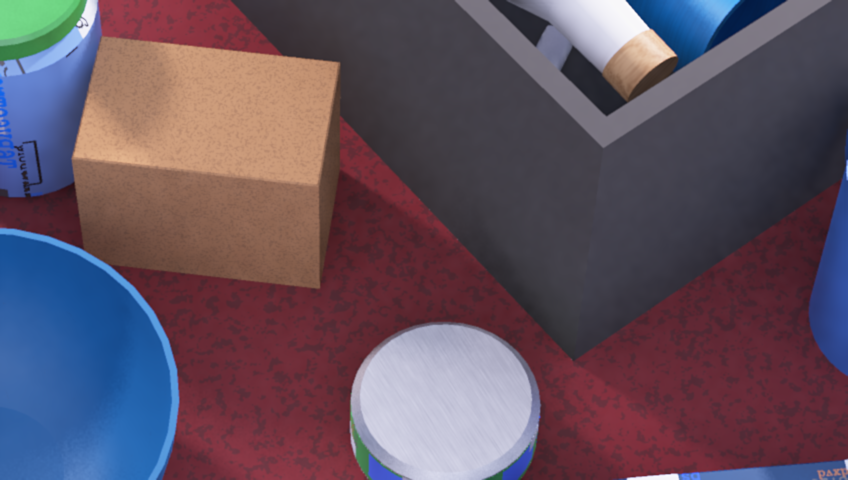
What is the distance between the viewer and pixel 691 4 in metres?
1.236

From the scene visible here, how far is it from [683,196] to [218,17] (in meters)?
0.287

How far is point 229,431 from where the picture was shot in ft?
4.068

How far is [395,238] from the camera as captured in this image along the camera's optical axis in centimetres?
130.2

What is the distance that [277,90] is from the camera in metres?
1.243

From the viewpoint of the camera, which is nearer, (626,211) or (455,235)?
(626,211)

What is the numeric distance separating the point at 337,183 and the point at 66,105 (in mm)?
142

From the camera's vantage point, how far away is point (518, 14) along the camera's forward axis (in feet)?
4.518

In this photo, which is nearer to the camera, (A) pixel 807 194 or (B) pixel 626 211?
(B) pixel 626 211

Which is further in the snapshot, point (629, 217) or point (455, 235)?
point (455, 235)

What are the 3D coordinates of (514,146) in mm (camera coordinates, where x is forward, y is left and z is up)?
(1195, -40, 41)

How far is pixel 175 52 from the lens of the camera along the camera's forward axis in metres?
1.253

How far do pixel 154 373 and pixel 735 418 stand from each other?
0.882 ft

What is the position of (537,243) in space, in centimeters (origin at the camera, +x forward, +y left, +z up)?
(122.9, -5.1, -0.2)

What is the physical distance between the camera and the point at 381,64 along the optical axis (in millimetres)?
1267

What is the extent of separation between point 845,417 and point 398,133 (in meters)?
0.249

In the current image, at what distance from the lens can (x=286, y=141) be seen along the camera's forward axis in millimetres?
1227
